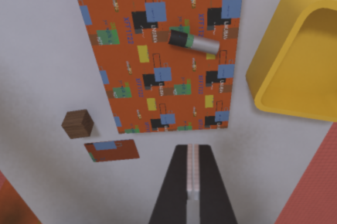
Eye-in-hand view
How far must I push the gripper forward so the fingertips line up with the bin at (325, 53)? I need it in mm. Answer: About 214 mm.
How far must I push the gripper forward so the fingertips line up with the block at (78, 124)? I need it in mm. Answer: About 168 mm.
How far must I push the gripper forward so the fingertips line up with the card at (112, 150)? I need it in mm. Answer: About 201 mm.
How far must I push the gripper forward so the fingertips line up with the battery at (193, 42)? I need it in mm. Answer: About 141 mm.
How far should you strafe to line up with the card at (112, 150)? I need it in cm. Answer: It's 14 cm to the left.
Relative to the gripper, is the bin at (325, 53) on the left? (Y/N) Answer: N
